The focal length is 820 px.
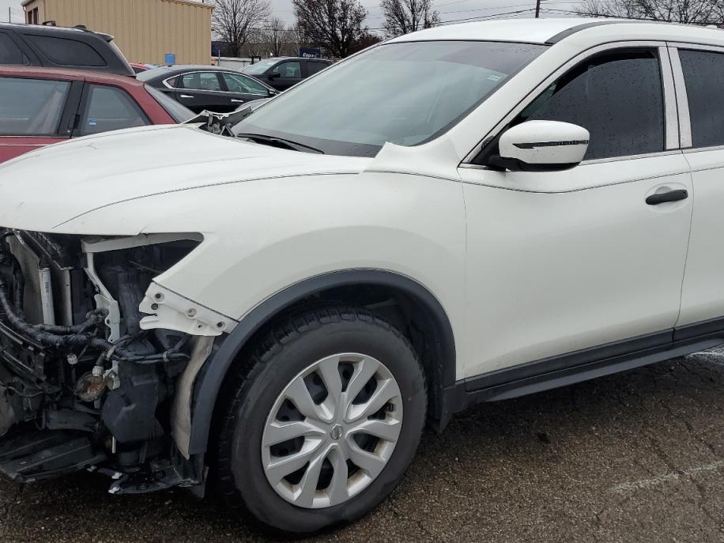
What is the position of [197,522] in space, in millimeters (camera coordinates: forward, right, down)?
(2856, -569, 871)

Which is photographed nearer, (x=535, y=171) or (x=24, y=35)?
(x=535, y=171)

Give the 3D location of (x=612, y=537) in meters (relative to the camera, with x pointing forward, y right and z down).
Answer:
(2.85, 0.89, 0.95)

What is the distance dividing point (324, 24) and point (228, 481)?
196 feet

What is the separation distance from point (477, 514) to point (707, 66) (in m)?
2.29

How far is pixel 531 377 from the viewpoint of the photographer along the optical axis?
10.4 feet

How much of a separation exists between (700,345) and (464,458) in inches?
49.9

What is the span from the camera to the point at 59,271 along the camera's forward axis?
8.63 ft

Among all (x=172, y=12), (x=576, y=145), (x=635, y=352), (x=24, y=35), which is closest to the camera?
(x=576, y=145)

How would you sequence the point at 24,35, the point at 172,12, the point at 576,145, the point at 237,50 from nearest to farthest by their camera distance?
the point at 576,145
the point at 24,35
the point at 172,12
the point at 237,50

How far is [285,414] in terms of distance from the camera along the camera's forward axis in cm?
263

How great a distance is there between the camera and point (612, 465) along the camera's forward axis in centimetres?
341

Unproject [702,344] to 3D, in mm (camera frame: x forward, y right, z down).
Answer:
(3734, 1590, 340)

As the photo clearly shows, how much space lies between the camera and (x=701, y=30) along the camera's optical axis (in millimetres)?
3749

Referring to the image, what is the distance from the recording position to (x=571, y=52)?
3187mm

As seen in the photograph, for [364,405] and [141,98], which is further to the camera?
[141,98]

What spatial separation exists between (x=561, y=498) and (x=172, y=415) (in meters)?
1.53

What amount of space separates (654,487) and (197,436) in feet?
6.15

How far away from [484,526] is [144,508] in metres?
1.21

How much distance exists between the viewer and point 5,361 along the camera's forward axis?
2630 mm

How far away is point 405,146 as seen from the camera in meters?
2.93

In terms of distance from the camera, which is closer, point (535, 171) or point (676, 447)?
point (535, 171)

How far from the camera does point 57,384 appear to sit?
99.3 inches
